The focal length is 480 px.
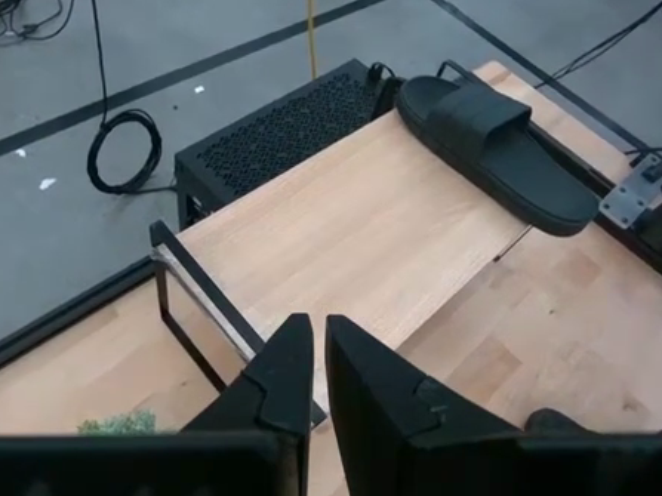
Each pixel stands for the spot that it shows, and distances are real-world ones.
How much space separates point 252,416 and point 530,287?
2.181 feet

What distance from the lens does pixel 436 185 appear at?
1.687 ft

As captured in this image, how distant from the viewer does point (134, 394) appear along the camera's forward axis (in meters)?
0.469

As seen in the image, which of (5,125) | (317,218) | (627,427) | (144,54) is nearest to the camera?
(317,218)

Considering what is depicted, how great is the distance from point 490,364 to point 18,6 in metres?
2.438

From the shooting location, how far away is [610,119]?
97.61 inches

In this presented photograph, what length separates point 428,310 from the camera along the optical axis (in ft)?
1.419

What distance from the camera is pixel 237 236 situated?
425 mm

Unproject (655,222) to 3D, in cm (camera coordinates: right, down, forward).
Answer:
(45.3, -3.5, 72.2)

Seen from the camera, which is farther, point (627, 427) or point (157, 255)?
point (627, 427)

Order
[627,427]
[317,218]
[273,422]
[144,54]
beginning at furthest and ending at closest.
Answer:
[144,54], [627,427], [317,218], [273,422]

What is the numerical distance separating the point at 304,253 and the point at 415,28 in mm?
2451

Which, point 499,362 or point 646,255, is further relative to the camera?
point 646,255

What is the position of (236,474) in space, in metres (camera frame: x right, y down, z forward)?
(-0.007, 0.017, 0.034)

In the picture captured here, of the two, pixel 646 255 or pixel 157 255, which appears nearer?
pixel 157 255

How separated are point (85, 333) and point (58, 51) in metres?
1.910

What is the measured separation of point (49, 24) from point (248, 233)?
7.086 feet

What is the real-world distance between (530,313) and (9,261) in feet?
4.744

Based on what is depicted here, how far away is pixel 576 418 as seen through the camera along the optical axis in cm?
57.7

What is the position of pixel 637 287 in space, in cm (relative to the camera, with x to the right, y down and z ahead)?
(42.4, 5.6, 71.1)

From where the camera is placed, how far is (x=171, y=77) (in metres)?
1.967

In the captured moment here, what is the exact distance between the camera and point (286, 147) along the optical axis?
3.547 ft

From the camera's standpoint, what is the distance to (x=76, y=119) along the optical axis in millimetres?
1731
